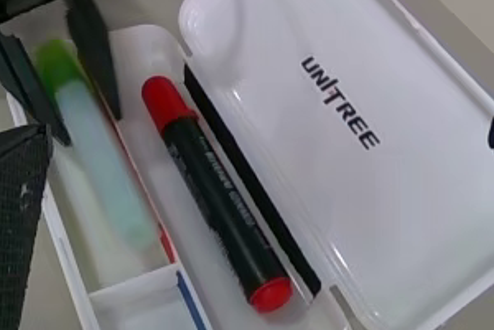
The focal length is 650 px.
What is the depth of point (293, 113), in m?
0.287
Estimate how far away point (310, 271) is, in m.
0.251
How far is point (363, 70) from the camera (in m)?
0.269
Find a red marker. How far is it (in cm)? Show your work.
Location: (211, 188)
Edges: (197, 203), (232, 184)
Size in pixels = √((232 − 197)² + (203 − 184)²) = 40 px
Physical size ≈ 1.7 cm
Depth = focal length × physical size / size in pixels = 650 × 1.7 / 40 = 27.6 cm
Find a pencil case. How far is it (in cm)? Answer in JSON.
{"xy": [363, 129], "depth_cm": 26.4}
